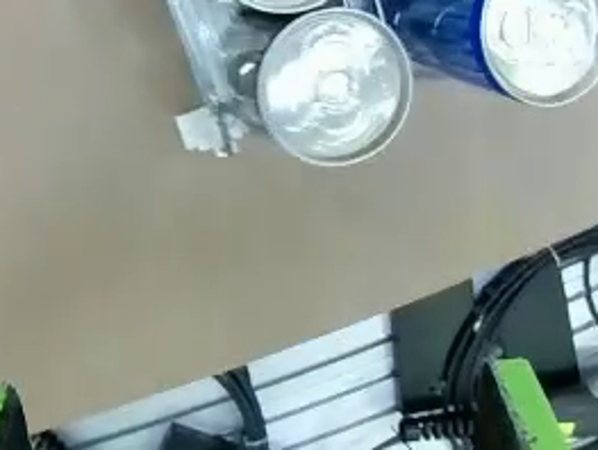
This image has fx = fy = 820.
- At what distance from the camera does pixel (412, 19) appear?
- approx. 31.4 centimeters
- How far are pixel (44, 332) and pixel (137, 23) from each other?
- approx. 16.1 centimeters
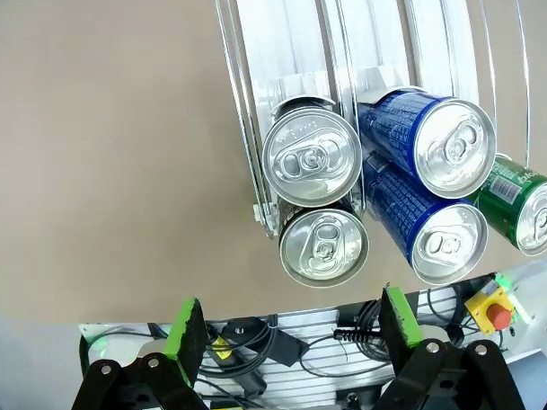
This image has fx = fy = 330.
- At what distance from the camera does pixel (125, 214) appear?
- approx. 31.3 centimeters
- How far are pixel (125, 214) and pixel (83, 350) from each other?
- approx. 44.6 centimeters
